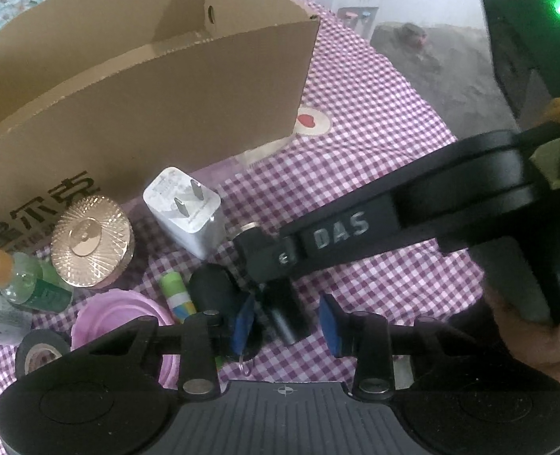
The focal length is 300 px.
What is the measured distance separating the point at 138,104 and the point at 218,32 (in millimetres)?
198

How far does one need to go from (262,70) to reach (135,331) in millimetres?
153

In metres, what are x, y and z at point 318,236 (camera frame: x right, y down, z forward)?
(0.012, 0.003, 0.096)

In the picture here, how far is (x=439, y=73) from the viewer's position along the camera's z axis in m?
1.16

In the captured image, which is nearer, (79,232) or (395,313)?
(79,232)

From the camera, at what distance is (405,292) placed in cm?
20.1

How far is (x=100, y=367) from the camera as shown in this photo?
61mm

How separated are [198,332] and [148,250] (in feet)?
0.42

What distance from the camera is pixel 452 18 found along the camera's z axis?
4.465 feet

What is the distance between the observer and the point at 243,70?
155 mm

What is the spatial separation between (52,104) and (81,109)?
1.7 centimetres

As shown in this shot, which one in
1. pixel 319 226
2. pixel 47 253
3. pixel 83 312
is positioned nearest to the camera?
pixel 319 226

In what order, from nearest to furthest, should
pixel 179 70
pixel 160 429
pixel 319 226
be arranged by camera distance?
1. pixel 160 429
2. pixel 319 226
3. pixel 179 70

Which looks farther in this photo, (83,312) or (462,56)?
(462,56)

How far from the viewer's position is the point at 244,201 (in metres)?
0.22

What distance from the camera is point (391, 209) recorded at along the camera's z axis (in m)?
0.07

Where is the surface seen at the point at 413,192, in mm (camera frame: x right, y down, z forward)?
(34, -9, 71)

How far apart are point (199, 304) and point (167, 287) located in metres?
0.02

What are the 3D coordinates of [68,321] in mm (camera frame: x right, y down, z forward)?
(-152, 66, 168)

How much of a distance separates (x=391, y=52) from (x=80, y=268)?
4.798 feet

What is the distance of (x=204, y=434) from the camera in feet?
0.15

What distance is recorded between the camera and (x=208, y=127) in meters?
0.18
